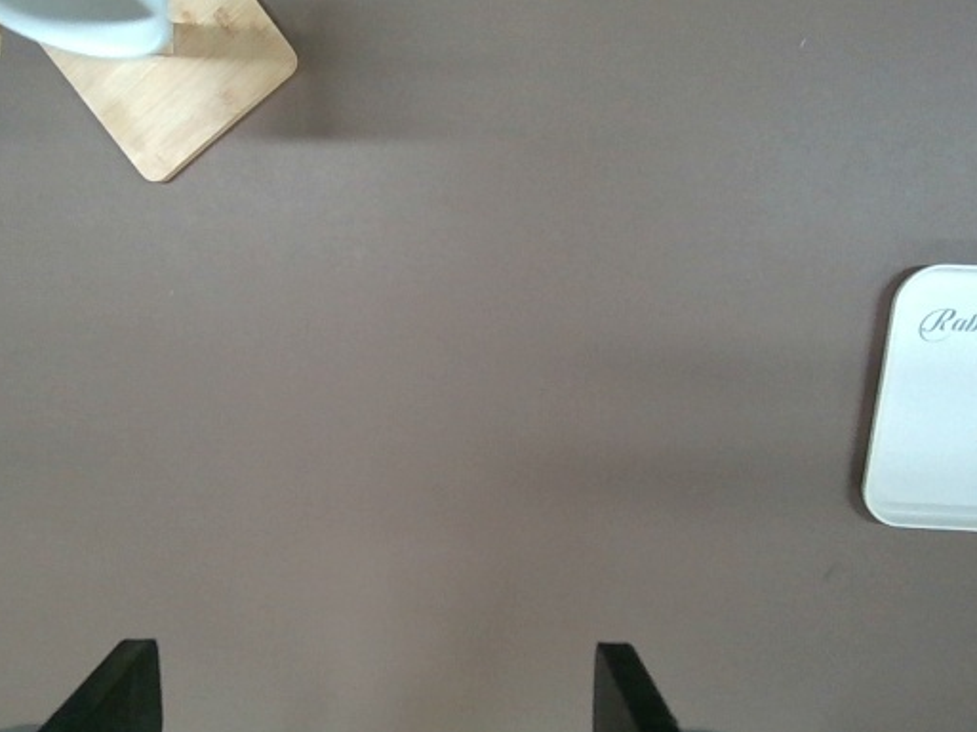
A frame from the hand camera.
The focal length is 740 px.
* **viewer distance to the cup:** 356 millimeters
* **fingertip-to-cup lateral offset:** Left 163 millimeters
